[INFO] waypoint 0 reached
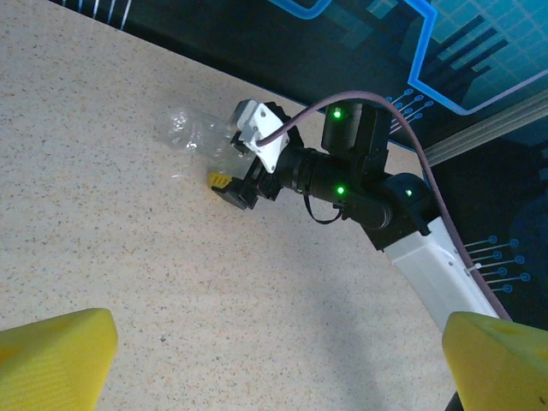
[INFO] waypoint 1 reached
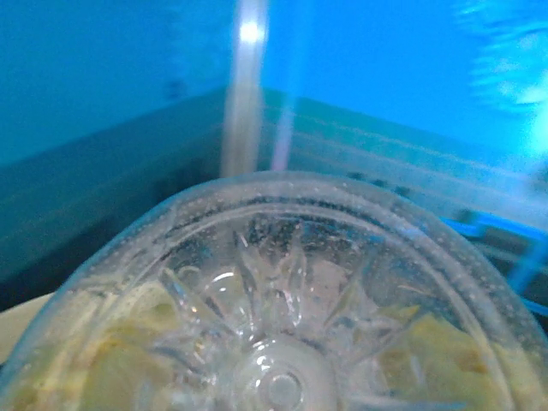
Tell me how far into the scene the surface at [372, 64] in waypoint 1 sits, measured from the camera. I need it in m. The distance from the camera to the surface at [372, 64] in waypoint 1 is 0.513 meters.
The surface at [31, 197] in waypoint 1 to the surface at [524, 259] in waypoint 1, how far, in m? The direct distance between the surface at [31, 197] in waypoint 1 and the surface at [524, 259] in waypoint 1 works out to 0.705 meters.
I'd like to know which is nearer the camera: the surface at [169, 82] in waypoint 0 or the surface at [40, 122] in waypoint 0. Between the surface at [169, 82] in waypoint 0 and the surface at [40, 122] in waypoint 0, the one more in the foreground is the surface at [40, 122] in waypoint 0.
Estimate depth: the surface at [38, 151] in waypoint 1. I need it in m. The surface at [38, 151] in waypoint 1 has a depth from the camera of 0.301 meters.
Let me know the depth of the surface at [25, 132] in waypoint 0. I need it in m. Measured from the camera, the surface at [25, 132] in waypoint 0 is 0.364 meters away.
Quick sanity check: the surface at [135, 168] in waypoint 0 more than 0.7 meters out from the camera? No.
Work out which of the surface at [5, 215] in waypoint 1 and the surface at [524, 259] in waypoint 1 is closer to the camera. Between the surface at [524, 259] in waypoint 1 and the surface at [5, 215] in waypoint 1, the nearer to the camera turns out to be the surface at [5, 215] in waypoint 1.
